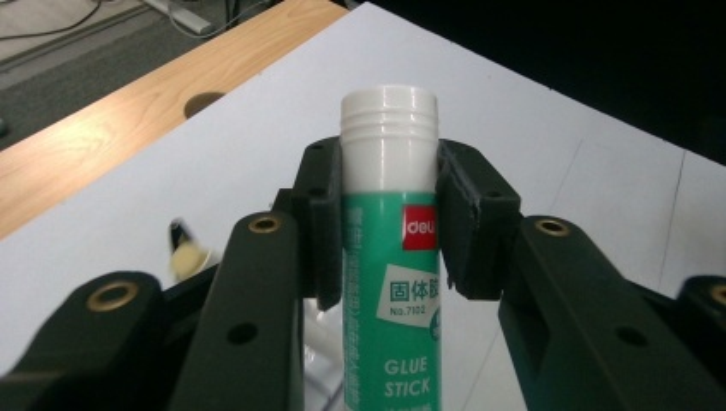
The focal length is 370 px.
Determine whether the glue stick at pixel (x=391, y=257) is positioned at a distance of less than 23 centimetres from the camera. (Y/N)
Y
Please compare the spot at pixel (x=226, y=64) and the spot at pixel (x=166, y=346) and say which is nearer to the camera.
spot at pixel (x=166, y=346)
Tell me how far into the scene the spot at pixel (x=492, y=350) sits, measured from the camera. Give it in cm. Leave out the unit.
24.0
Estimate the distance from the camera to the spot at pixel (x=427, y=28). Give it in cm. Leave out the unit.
54.5
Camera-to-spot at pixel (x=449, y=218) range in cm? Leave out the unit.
9.5
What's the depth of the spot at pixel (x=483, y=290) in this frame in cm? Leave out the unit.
8.6
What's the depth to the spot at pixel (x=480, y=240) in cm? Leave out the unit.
8.1
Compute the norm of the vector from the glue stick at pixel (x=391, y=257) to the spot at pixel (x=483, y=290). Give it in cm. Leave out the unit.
2.4
